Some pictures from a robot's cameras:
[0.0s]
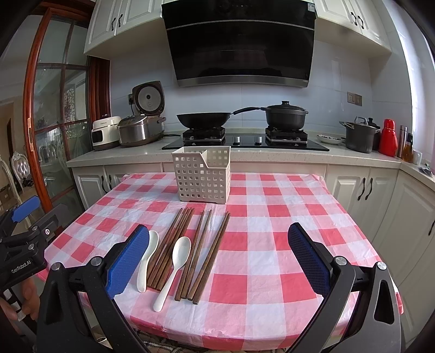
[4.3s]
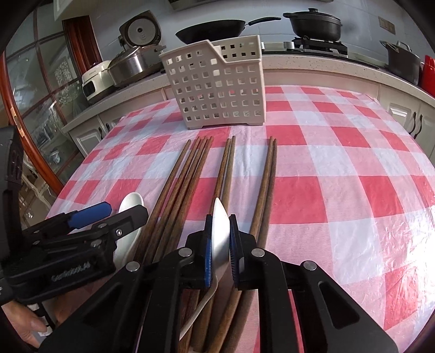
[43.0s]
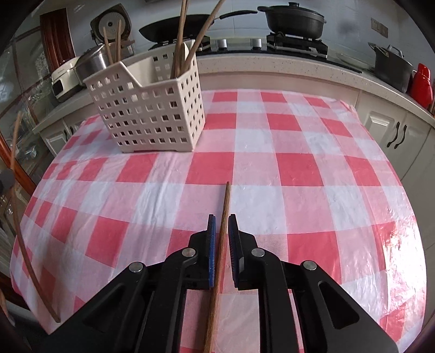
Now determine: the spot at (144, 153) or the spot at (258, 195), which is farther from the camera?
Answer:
I'd go with the spot at (144, 153).
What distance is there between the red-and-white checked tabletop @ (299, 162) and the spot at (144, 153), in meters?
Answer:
roughly 0.229 meters
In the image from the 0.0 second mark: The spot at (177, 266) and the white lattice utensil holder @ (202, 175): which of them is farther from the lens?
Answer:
the white lattice utensil holder @ (202, 175)
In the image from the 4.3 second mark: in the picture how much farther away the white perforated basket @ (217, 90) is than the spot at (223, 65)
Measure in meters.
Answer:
About 0.030 meters further away.
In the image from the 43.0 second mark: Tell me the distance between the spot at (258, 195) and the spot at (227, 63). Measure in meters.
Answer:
Just about 0.319 meters.
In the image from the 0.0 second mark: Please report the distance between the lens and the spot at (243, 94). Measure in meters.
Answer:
1.081 meters.
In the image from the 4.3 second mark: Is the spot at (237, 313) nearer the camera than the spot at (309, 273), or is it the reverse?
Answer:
The closer one is the spot at (309, 273).
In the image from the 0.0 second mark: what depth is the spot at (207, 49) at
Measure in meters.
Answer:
0.798 meters from the camera.
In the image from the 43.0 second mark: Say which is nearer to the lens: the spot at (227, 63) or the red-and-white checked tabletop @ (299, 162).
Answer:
Pretty sure it's the red-and-white checked tabletop @ (299, 162).
